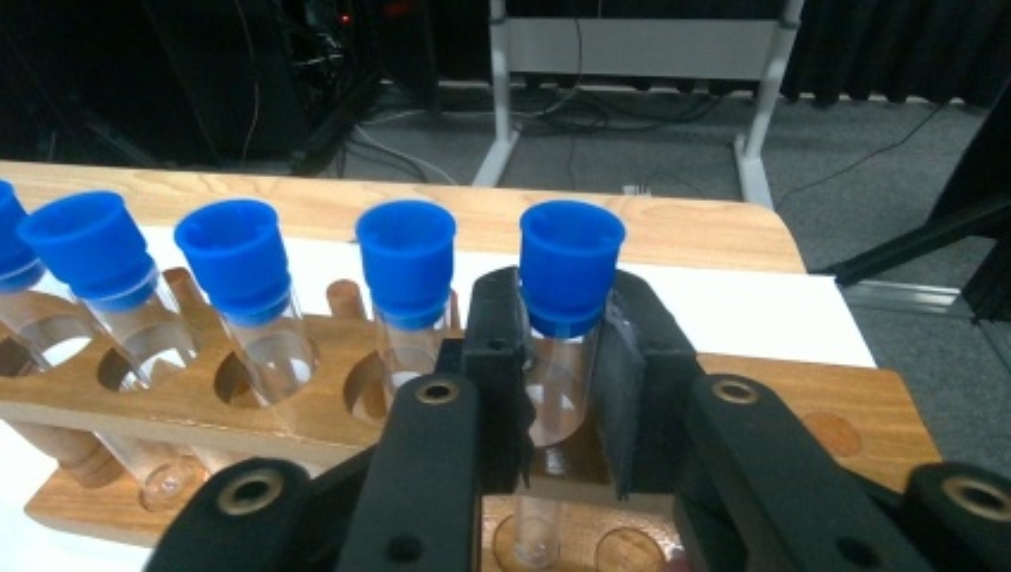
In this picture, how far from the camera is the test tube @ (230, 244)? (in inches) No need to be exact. 4 inches.
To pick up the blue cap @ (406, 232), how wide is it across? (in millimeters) 14 millimeters.
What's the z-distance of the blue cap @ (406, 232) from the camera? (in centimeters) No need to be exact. 9 centimeters.
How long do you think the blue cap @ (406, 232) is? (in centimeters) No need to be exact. 2 centimeters.
